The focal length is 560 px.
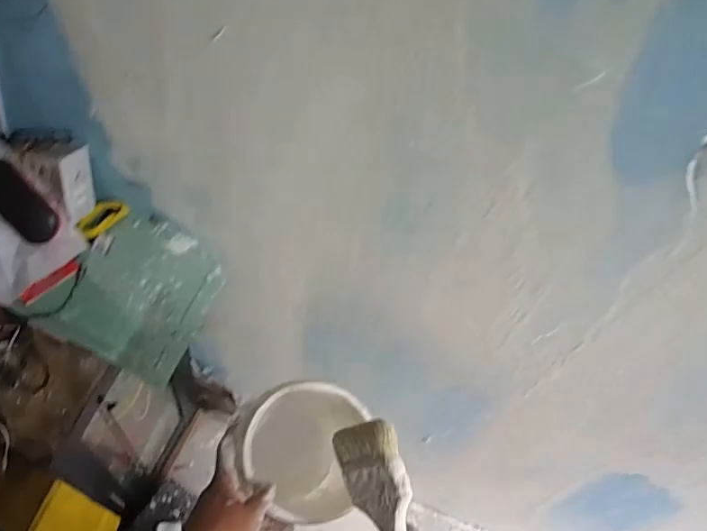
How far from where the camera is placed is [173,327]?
0.76 m

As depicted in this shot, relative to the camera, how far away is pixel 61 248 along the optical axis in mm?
742

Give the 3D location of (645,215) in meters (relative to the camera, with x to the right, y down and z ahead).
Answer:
(0.296, -0.060, 0.508)

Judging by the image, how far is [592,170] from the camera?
1.628 ft

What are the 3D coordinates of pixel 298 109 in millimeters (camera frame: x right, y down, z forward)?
(-56, -166, 572)

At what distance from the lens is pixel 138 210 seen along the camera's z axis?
31.85 inches

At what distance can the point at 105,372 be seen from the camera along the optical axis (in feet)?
2.28

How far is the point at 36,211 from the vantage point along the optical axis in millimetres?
716

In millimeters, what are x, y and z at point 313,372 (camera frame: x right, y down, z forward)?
(-73, 198, 1018)

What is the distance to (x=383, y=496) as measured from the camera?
16.42 inches

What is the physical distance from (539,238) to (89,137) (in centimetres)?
62.0

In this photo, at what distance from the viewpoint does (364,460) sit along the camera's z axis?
431mm

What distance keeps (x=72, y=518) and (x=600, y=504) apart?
1.05 meters

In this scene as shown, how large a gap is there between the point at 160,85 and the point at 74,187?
237 millimetres

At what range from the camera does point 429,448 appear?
1109 millimetres
